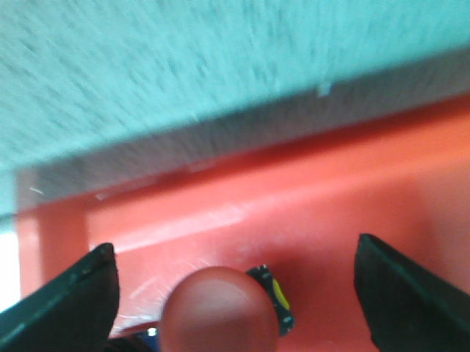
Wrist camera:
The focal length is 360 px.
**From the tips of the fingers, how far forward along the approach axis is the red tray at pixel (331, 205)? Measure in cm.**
6.0 cm in the pointing direction.

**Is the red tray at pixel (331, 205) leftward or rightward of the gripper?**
Should be right.

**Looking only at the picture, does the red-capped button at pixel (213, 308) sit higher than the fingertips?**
No.

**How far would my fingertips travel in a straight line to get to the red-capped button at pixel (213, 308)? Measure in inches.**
It's 0.7 in.

